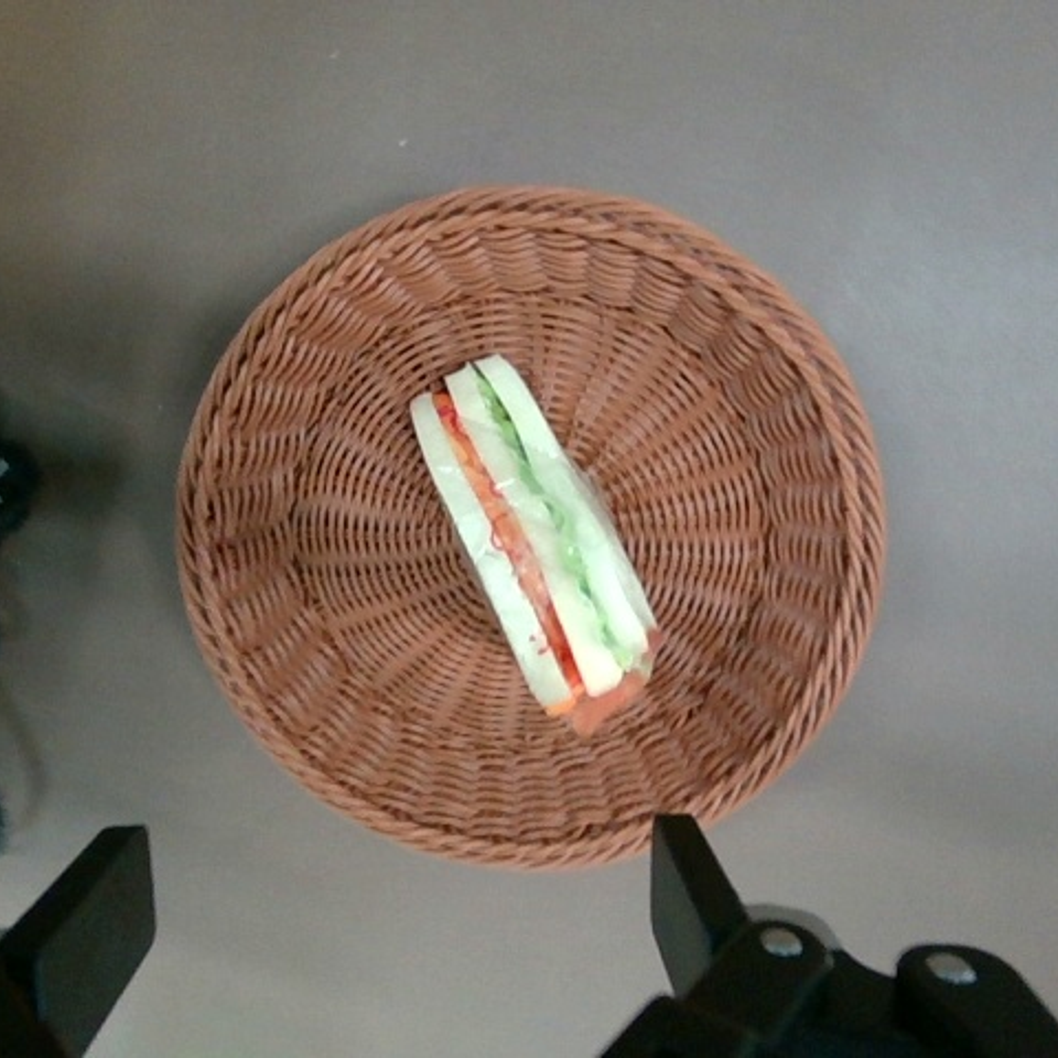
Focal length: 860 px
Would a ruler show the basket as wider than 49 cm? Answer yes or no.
no
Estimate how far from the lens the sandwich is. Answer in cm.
31.1 cm
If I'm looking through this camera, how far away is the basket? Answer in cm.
40.5 cm
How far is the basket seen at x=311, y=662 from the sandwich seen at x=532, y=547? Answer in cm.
15.1 cm
